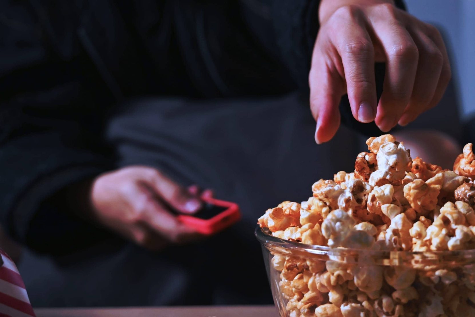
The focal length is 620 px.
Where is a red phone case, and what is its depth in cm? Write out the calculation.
Pixel: (214, 221)
Opposite edges: (181, 222), (239, 210)
Apparent size = √((239 − 181)² + (222 − 210)²) = 59 px
Physical size ≈ 7.8 cm
Depth = focal length × physical size / apparent size = 620 × 7.8 / 59 = 82.0 cm
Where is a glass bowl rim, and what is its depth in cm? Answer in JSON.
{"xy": [322, 251], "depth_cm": 41.2}
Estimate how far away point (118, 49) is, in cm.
102.2
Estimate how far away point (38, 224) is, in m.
0.889
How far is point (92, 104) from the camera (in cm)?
106.4
